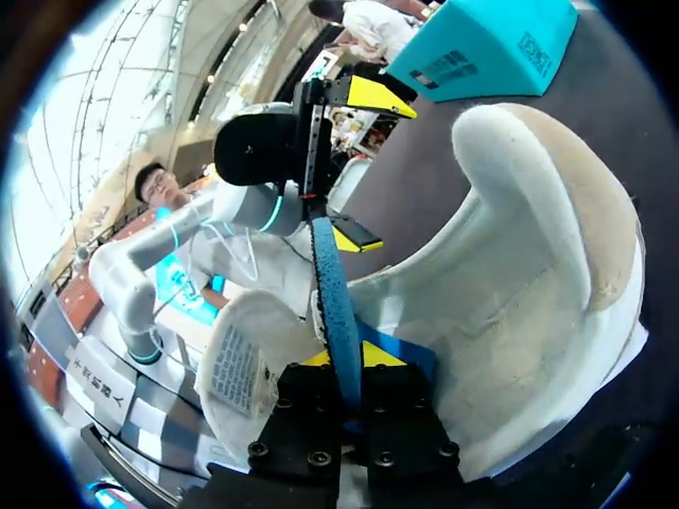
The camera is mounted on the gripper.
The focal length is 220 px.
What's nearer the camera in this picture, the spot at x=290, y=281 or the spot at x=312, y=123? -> The spot at x=312, y=123.
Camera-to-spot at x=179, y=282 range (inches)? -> ~53.6 inches.
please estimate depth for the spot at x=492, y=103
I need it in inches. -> ~8.2 inches.
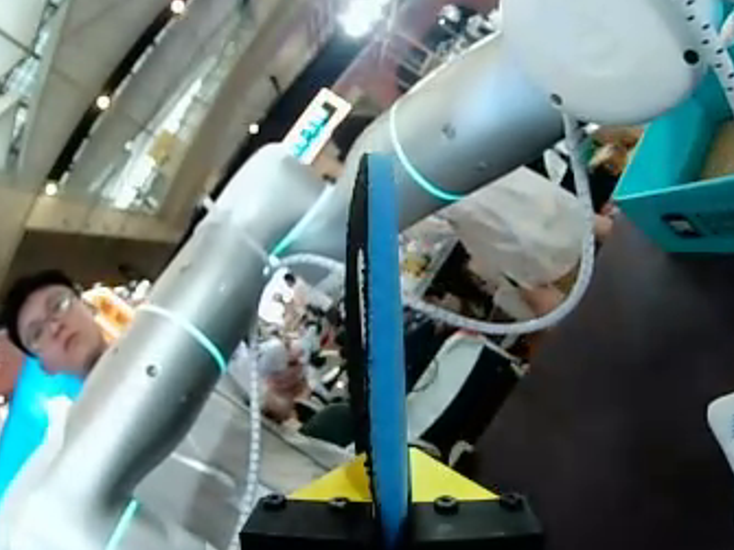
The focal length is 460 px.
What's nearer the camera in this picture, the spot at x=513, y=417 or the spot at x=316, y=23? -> The spot at x=513, y=417.
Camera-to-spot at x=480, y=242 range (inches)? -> ~59.7 inches.
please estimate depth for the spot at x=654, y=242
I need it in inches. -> ~27.2 inches.
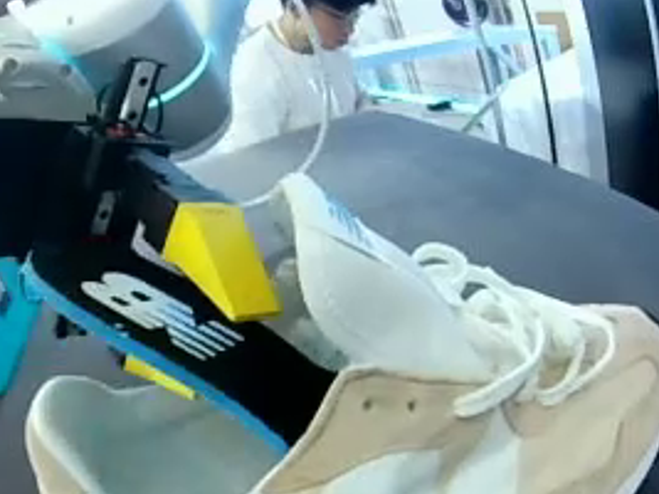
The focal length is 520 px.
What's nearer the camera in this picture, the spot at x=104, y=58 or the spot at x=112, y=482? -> The spot at x=112, y=482.
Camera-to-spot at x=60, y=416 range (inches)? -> ~6.1 inches.
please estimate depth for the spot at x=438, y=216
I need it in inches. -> ~20.5 inches.
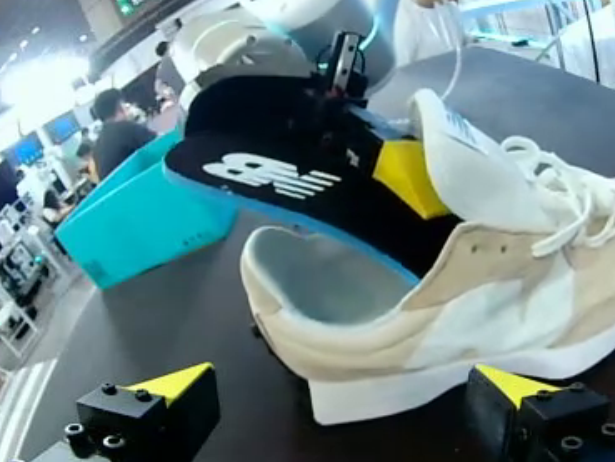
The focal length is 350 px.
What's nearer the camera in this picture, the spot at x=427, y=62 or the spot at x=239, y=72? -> The spot at x=239, y=72.
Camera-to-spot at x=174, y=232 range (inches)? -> ~19.2 inches.
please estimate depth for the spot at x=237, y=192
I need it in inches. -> ~5.4 inches.
